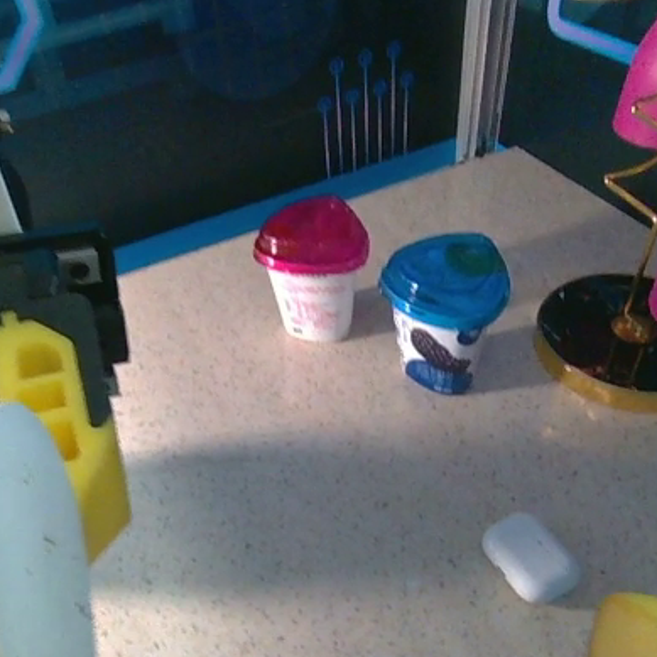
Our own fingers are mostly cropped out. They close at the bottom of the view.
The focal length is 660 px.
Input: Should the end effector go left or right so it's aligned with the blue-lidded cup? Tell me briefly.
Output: Looks like right.
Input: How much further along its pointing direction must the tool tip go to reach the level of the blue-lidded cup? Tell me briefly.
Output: 39.5 cm or so.
